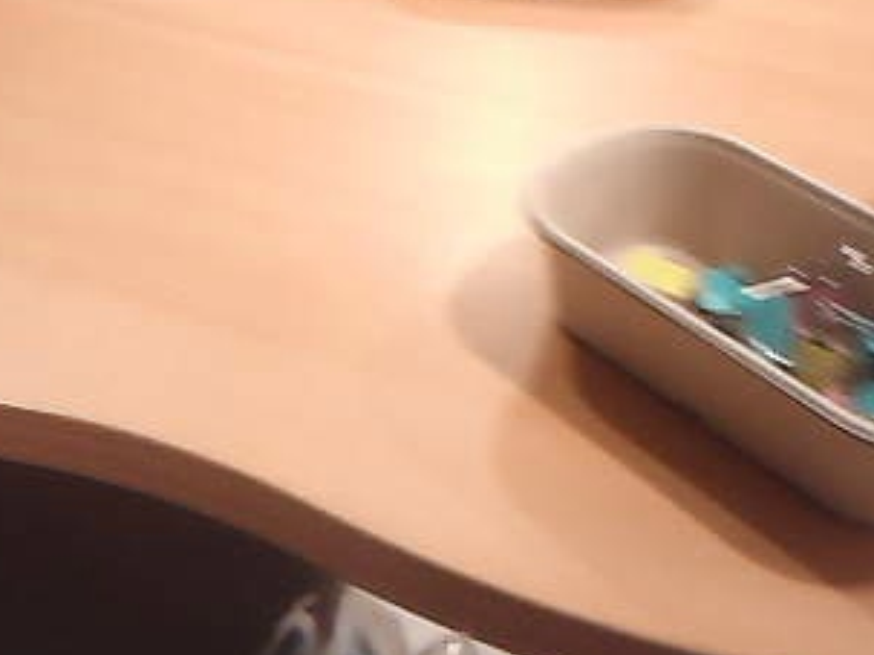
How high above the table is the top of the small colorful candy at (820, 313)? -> 0.9 inches.
